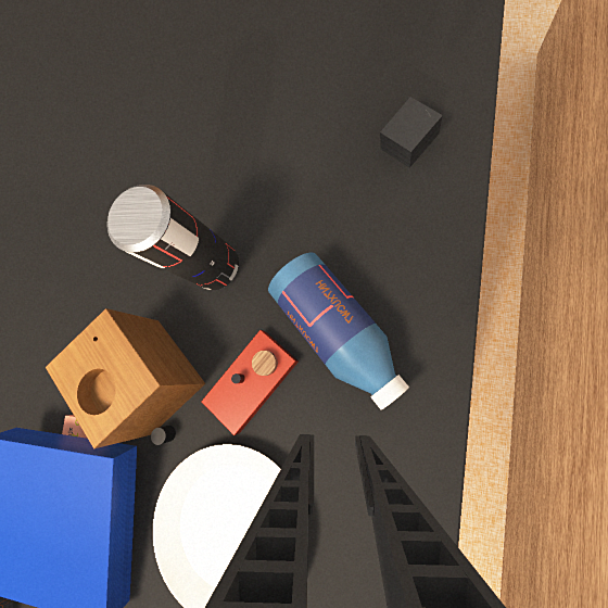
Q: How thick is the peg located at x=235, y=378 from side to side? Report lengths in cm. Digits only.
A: 0.9
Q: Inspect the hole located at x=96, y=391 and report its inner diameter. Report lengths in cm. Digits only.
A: 3.8
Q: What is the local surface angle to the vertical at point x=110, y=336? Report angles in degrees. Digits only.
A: 90
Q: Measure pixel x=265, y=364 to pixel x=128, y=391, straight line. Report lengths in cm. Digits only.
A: 11.7
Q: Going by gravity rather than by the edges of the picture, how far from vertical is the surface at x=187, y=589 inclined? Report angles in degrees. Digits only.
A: 58
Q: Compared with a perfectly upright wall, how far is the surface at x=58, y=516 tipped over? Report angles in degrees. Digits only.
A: 80
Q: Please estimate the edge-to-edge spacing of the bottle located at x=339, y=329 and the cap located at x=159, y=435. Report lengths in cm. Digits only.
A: 16.4
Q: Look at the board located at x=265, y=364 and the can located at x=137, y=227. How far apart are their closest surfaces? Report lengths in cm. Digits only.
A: 6.3
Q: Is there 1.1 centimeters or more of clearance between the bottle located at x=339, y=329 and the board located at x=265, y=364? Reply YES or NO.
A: YES
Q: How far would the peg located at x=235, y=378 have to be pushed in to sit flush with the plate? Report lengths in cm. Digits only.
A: 1.1
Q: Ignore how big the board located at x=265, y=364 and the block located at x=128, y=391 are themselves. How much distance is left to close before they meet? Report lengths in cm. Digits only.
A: 1.3
